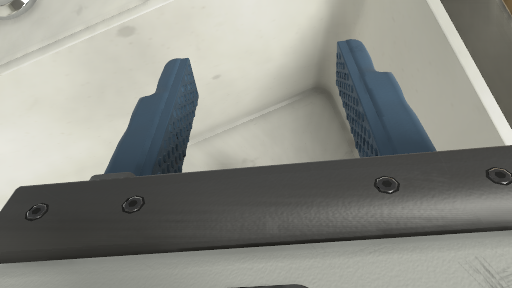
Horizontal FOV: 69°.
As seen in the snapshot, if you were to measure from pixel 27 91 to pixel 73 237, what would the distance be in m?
0.284

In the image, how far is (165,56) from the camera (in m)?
0.332

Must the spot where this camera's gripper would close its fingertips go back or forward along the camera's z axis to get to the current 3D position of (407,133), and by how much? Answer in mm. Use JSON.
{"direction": "back", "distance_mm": 60}

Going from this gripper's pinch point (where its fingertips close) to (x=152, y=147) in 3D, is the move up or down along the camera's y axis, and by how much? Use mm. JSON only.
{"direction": "down", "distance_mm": 33}

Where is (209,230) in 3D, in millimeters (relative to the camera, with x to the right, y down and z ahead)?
(-9, 16, 68)

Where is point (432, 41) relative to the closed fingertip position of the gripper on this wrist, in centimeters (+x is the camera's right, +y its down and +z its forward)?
(12.1, -4.0, 10.0)

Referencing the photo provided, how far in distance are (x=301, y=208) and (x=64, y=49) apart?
265 mm

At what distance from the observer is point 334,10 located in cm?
36.7

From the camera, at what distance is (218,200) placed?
2.88 inches

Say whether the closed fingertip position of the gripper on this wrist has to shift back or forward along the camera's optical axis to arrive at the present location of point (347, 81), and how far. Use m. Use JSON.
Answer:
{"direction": "back", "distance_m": 0.025}

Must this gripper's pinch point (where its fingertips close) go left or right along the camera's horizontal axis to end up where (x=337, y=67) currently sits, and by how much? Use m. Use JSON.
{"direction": "right", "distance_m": 0.030}

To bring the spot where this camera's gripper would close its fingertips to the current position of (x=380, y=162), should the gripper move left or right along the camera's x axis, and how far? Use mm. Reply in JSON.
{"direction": "right", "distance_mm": 22}

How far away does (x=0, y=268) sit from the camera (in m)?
0.067

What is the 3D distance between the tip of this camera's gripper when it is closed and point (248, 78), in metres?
0.287

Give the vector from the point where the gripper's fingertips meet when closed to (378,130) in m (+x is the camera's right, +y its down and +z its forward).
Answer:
(0.031, 0.028, -0.056)

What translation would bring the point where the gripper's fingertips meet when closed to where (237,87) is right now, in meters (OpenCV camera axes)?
(-0.026, -0.038, 0.295)

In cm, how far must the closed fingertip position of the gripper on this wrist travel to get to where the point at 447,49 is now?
15.6

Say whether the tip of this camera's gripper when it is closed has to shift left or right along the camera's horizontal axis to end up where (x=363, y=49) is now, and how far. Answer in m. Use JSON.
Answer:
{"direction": "right", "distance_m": 0.038}

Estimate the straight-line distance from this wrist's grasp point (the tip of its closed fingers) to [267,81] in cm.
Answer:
31.8
